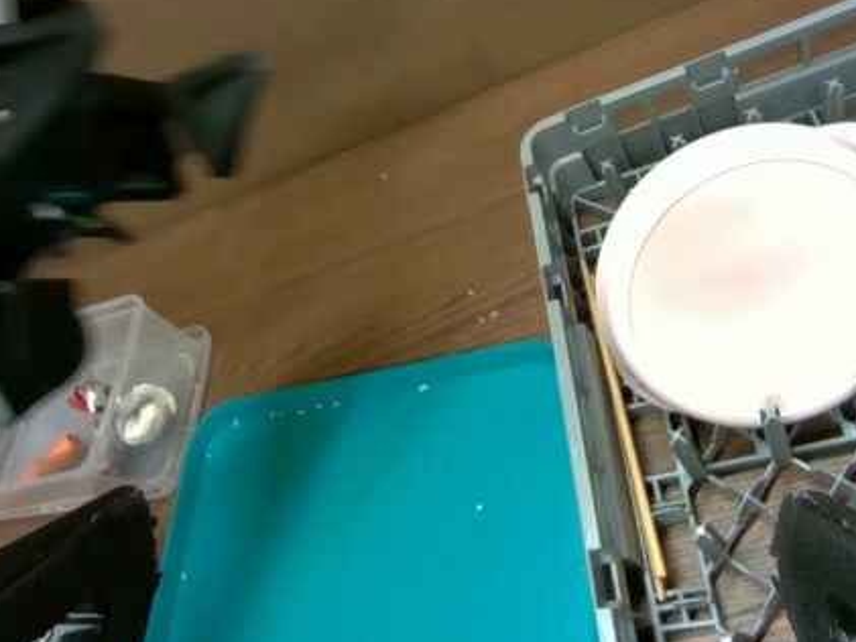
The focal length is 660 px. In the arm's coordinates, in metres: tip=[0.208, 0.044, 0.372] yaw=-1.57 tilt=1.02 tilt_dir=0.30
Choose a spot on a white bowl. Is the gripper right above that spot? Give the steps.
White bowl: pixel (763, 269)
Going straight down, the gripper lands at: (734, 632)
Error right in the picture ≈ 0.057 m
Error up in the picture ≈ 0.173 m
Picture right, in the arm's axes = (cos(yaw), sin(yaw)) = (cos(-1.57), sin(-1.57)) = (0.001, -1.000)
Picture up, in the arm's axes = (-sin(yaw), cos(yaw)) = (1.000, 0.001)
Move = error right · picture right + error up · picture up = 0.057 · (0.001, -1.000) + 0.173 · (1.000, 0.001) = (0.173, -0.057) m
Goal = tip + move = (0.208, 0.044) + (0.173, -0.057) = (0.381, -0.013) m
Length of the move = √(0.173² + (-0.057)²) = 0.182 m
Lined up (within 0.02 m)? 0.182 ≥ 0.02, so no
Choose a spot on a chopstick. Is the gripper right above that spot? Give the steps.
Chopstick: pixel (645, 519)
Going straight down, the gripper lands at: (734, 632)
Error right in the picture ≈ -0.042 m
Error up in the picture ≈ 0.065 m
Picture right, in the arm's axes = (cos(yaw), sin(yaw)) = (cos(-1.57), sin(-1.57)) = (0.001, -1.000)
Picture up, in the arm's axes = (-sin(yaw), cos(yaw)) = (1.000, 0.001)
Move = error right · picture right + error up · picture up = -0.042 · (0.001, -1.000) + 0.065 · (1.000, 0.001) = (0.065, 0.042) m
Goal = tip + move = (0.208, 0.044) + (0.065, 0.042) = (0.273, 0.086) m
Length of the move = √(0.065² + 0.042²) = 0.077 m
Lined up (within 0.02 m)? 0.077 ≥ 0.02, so no
